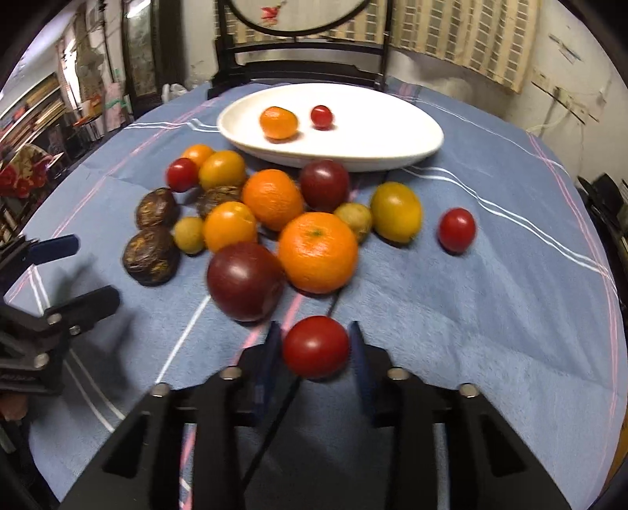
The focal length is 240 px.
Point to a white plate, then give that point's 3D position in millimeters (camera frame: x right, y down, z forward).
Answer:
[393, 164], at (64, -84, 179)

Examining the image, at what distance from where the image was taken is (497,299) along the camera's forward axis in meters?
0.14

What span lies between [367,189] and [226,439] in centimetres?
19.7

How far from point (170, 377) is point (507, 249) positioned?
26.7 cm

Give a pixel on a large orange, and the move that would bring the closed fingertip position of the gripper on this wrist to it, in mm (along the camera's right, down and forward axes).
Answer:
[318,252], offset (1, -43, -10)

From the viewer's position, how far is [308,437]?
0.10 m

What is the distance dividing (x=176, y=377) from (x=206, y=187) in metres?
0.15

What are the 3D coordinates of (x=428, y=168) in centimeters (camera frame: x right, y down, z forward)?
(11.8, -10.3, 21.8)

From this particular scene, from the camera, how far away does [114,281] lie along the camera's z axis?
0.464ft

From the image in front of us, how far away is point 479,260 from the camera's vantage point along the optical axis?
156mm

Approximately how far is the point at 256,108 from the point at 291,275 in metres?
0.28

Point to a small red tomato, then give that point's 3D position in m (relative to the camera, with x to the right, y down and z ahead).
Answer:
(321, 117), at (0.007, -0.170, 0.237)

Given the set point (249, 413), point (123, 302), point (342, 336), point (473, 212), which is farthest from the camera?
point (473, 212)

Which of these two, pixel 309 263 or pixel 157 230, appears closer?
pixel 309 263

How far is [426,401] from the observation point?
61 mm

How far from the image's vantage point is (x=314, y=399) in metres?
0.11

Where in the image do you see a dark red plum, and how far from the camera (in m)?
(244, 279), 0.108 m

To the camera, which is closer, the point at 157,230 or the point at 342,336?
the point at 342,336

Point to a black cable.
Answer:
(275, 423)

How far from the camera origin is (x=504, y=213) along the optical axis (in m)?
0.19

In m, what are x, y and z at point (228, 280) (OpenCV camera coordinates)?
(-0.041, 0.007, 0.108)

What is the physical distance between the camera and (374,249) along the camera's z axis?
16.0 cm
